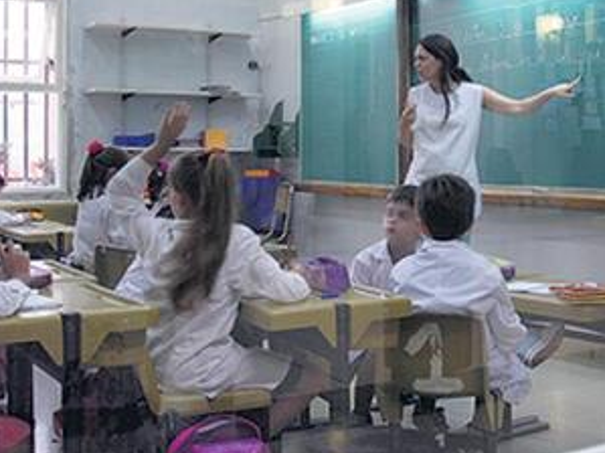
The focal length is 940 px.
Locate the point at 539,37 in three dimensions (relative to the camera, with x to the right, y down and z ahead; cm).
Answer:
(118, -94, 457)

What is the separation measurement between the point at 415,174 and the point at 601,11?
139 cm

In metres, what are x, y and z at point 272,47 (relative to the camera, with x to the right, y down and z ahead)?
(-0.10, -0.59, 3.12)

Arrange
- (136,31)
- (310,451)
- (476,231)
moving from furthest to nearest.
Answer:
(476,231), (136,31), (310,451)

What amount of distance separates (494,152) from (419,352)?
2.23m

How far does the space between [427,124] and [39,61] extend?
212 cm

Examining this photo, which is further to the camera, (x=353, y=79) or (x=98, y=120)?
(x=353, y=79)

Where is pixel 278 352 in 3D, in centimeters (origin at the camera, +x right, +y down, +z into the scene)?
(-6, 35, 262)

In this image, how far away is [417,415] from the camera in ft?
8.46

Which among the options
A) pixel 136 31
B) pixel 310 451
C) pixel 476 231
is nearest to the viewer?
pixel 310 451

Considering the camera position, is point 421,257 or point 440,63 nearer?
point 421,257

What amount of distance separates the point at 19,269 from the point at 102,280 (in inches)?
9.6

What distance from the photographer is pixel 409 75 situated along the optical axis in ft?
15.3

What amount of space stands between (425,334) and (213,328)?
584 millimetres

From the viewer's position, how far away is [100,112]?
2.45 m

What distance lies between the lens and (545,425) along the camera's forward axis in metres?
1.62

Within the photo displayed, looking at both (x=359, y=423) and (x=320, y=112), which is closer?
(x=359, y=423)

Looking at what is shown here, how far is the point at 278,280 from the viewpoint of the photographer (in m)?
2.57

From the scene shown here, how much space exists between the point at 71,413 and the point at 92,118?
0.76 m

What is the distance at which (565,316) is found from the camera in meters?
2.93

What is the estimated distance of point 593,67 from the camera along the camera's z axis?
4375mm

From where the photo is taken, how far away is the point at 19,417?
230cm

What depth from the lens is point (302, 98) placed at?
11.6 feet
